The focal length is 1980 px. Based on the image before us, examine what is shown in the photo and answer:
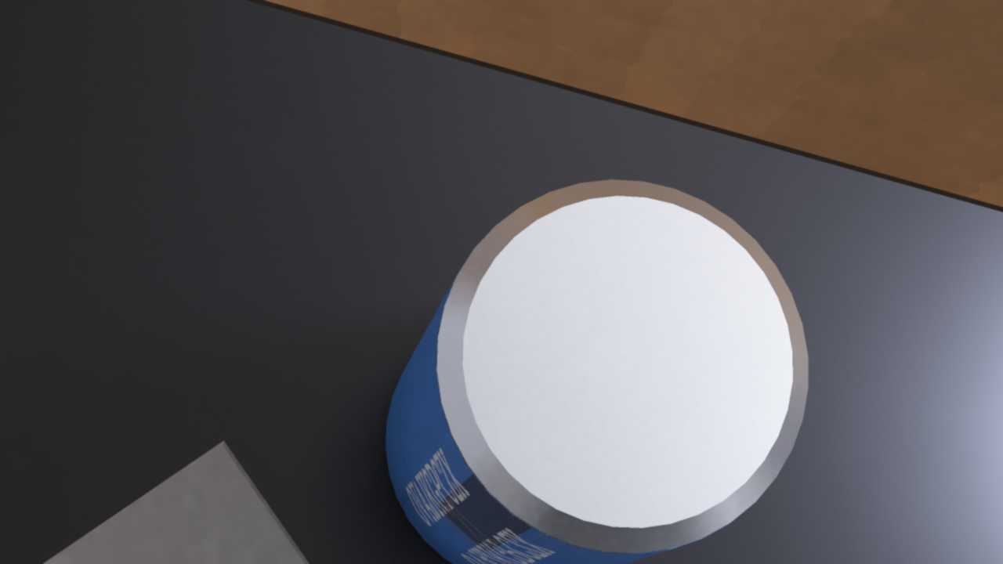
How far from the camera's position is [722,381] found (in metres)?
0.343

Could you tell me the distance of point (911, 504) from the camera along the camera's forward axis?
470 millimetres

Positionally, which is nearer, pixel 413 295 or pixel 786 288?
pixel 786 288

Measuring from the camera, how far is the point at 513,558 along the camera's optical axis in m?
0.389

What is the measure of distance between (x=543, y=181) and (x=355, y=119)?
1.85 inches

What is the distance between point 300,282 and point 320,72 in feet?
0.168

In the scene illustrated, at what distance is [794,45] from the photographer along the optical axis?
107.4cm

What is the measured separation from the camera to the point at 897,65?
106.7 cm

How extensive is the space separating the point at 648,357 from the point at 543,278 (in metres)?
0.023

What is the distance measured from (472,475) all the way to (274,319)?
0.129 meters

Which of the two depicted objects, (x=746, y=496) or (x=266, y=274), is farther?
(x=266, y=274)

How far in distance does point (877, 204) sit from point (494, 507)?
17.6cm

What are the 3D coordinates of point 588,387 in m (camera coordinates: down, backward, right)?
(0.018, -0.340, 0.015)

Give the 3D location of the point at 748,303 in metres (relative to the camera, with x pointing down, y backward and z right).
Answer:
(0.004, -0.346, 0.043)

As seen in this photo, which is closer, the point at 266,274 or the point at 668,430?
the point at 668,430

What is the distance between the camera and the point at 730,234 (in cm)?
34.9

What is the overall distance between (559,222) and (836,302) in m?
0.151

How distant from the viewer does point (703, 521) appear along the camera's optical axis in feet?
1.113

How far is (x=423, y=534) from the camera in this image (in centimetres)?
44.3

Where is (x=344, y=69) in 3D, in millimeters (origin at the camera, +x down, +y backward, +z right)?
(-51, -472, -37)

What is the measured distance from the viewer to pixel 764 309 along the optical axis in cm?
34.7
